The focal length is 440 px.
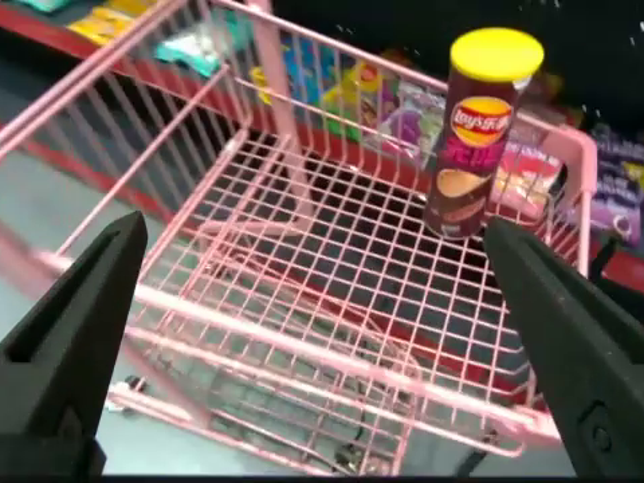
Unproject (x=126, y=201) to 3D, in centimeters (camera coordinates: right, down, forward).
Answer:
(-54.2, -11.0, 117.4)

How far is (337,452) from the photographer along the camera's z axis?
863mm

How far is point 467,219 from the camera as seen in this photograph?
1.590 ft

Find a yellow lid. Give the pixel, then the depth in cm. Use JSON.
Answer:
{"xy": [495, 57], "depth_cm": 37.1}

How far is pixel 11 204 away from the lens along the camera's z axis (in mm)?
1168

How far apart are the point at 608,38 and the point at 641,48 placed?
0.049 metres

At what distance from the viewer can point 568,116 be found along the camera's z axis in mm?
790

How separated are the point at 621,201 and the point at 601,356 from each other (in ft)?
2.334

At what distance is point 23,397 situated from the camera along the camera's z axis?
0.218 ft

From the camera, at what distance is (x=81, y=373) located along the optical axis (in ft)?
0.269

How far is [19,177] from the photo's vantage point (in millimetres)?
1218

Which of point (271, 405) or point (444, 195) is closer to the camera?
point (444, 195)

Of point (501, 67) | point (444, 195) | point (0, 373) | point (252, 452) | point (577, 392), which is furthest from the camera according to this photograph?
point (252, 452)

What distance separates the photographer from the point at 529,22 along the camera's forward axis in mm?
737

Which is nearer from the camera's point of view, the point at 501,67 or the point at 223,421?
the point at 501,67

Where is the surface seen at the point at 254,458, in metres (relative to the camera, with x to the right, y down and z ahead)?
(-0.136, 0.433, 0.857)

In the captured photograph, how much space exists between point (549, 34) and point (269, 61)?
0.494 meters

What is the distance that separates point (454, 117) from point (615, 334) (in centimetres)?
34.0
